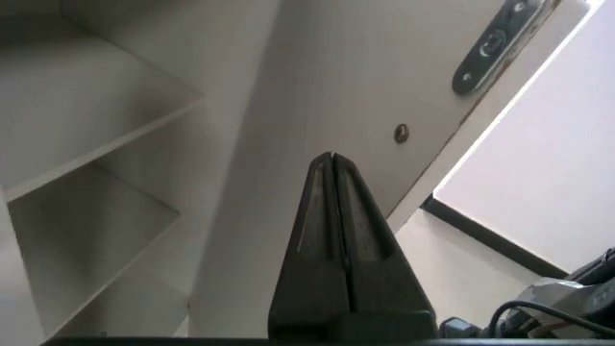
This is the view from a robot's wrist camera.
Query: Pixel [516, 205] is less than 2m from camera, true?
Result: Yes.
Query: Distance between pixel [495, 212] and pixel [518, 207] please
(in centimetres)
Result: 8.3
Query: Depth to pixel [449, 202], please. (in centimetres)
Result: 133.9
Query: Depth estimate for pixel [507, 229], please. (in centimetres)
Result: 127.9
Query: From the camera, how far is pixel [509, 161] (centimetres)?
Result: 116.8
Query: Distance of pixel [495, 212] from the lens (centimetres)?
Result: 127.1
